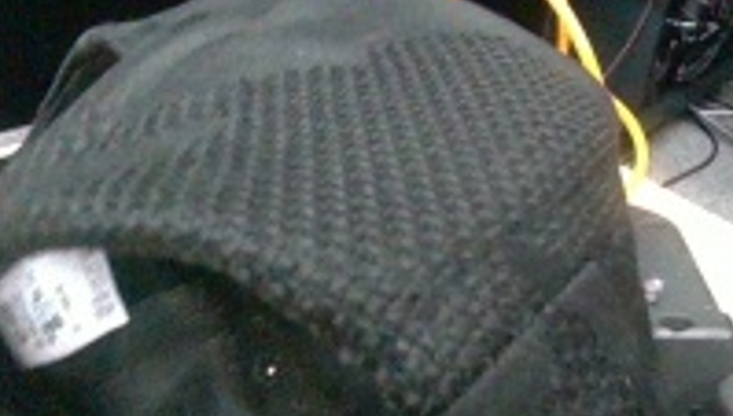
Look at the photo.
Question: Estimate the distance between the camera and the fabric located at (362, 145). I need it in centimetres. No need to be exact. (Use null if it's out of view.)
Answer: 7 centimetres

